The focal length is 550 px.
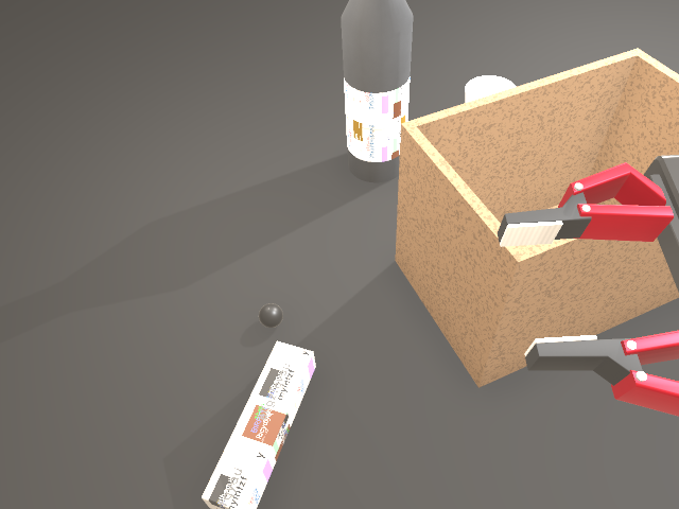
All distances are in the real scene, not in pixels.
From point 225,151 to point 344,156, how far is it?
0.19m

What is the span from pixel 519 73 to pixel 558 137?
0.38 m

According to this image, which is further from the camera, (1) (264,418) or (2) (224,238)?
(2) (224,238)

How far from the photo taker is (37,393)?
0.63 m

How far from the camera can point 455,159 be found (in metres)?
0.62

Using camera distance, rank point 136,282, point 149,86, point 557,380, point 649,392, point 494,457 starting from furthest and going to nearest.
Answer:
point 149,86, point 136,282, point 557,380, point 494,457, point 649,392

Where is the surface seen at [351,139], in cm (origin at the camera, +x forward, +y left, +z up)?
(78.7, -1.7, 16.4)

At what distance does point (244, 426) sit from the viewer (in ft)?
1.83

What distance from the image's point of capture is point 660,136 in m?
0.62

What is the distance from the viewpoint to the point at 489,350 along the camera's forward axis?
54.7 centimetres

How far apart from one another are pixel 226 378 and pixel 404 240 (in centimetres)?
26.3

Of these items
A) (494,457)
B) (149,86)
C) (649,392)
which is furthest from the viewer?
(149,86)

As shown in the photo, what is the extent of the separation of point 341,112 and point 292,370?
0.51 metres

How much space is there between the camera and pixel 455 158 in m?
0.61

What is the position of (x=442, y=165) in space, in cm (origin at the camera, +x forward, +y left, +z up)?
(51.6, -9.6, 8.3)

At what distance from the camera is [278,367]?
23.51 inches

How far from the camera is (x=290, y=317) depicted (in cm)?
68.0

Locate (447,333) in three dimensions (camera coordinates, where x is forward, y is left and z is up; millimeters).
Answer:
(641, -125, -92)

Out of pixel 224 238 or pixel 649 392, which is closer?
pixel 649 392

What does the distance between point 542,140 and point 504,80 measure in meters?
0.22

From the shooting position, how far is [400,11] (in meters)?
0.65

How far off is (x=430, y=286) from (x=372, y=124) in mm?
244

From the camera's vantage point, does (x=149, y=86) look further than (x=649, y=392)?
Yes
